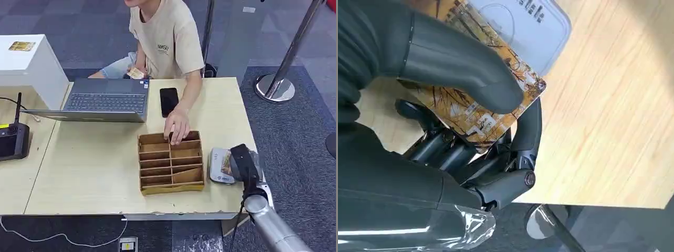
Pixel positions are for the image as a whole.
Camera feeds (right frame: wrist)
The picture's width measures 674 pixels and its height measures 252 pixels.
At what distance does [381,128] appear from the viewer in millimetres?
165

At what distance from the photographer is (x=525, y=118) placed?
0.446 ft

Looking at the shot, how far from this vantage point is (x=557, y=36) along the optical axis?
150mm

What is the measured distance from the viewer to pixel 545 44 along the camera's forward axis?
0.149 metres

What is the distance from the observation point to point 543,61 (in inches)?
6.03
